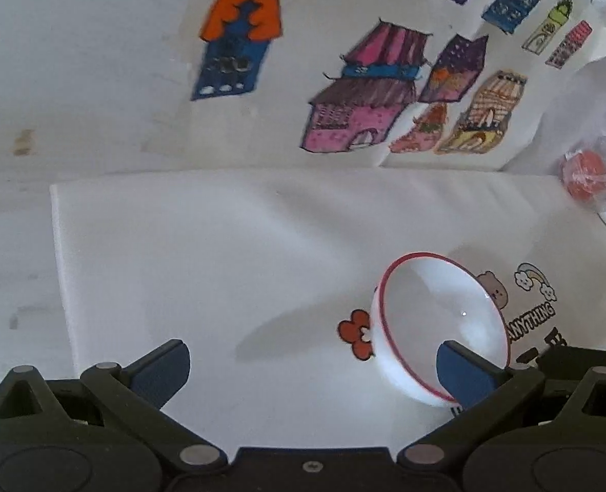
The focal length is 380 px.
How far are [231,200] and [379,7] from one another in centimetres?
14.8

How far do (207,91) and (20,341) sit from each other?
32.9 centimetres

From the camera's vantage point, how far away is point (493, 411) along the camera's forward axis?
68 mm

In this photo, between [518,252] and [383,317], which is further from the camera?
[518,252]

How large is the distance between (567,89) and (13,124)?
493 mm

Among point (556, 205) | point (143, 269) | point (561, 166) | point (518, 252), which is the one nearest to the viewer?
point (143, 269)

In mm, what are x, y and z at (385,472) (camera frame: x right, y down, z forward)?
(13, 37, 53)

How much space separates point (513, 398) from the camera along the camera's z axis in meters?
0.072

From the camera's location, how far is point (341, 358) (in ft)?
0.649

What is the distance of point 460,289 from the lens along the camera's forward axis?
0.216 m

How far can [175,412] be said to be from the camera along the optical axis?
6.00 inches

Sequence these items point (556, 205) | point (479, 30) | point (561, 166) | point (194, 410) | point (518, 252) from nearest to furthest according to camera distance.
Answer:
point (194, 410), point (479, 30), point (518, 252), point (556, 205), point (561, 166)

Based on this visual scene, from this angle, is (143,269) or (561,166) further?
(561,166)

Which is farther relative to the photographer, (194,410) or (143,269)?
(143,269)

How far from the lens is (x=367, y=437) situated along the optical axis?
0.575 ft

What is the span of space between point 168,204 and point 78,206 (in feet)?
0.179

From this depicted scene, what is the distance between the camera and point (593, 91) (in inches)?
13.53

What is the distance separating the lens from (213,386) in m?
0.166

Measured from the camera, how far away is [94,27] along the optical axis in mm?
139

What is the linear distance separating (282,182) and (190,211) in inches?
2.77

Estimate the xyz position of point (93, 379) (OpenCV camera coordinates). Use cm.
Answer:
(-5.4, 3.4, 8.3)

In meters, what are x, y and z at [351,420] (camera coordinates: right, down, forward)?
(0.024, 0.088, 0.178)

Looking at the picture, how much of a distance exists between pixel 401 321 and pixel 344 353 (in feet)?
0.115
